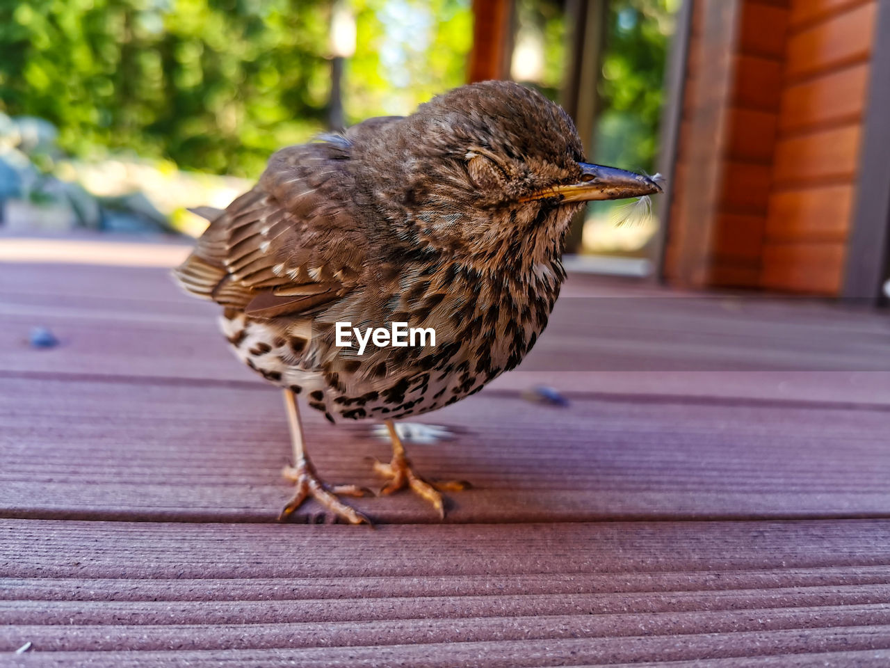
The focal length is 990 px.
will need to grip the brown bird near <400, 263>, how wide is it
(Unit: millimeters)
89 millimeters
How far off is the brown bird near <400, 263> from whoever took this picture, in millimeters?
295 millimeters
